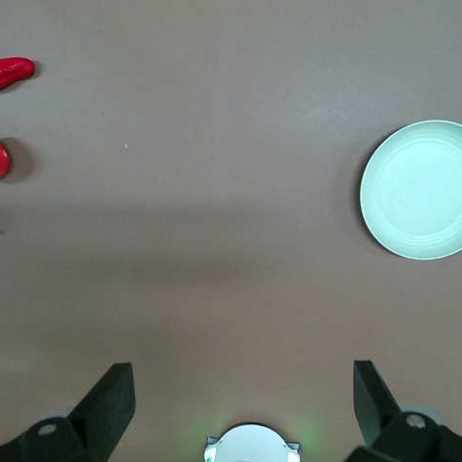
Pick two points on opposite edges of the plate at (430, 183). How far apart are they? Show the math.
Physical span ≈ 22.6 cm
Edges: (430, 121), (430, 258)
Span in the image = 258 − 121 = 137 px
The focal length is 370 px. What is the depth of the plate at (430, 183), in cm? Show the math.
Distance from the camera = focal length × physical span / span in the image = 370 × 22.6 / 137 = 61.0 cm
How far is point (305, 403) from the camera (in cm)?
71.4
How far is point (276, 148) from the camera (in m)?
0.611
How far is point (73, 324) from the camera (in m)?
0.686
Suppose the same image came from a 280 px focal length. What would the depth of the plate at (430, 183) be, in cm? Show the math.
Distance from the camera = focal length × physical span / span in the image = 280 × 22.6 / 137 = 46.2 cm
